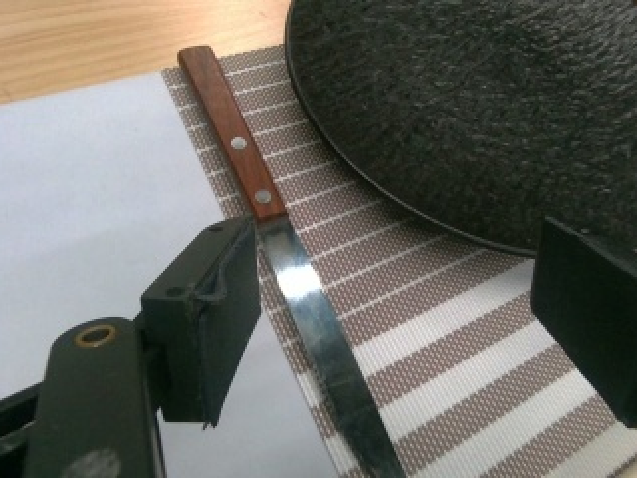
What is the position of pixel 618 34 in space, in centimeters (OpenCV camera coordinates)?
(16.7, -11.4, 22.7)

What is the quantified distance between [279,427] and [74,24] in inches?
9.24

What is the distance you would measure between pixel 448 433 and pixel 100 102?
194 mm

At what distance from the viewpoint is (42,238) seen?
165mm

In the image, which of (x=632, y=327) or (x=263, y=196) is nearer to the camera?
(x=632, y=327)

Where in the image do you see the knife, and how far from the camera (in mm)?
[277,269], 163 mm

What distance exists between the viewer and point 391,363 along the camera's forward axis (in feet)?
0.508

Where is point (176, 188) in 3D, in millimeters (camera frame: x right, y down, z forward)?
(-57, -21, 179)

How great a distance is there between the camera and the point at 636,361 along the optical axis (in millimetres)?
69

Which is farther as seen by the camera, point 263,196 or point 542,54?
point 542,54

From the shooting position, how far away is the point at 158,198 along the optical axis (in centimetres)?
17.7

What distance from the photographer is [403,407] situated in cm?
14.8

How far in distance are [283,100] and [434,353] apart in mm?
132

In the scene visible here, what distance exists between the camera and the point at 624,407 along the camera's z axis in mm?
72

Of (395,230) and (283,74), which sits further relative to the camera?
(283,74)

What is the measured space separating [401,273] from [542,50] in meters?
0.158

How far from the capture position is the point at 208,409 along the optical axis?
0.075 meters

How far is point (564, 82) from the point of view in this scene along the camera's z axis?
0.218m
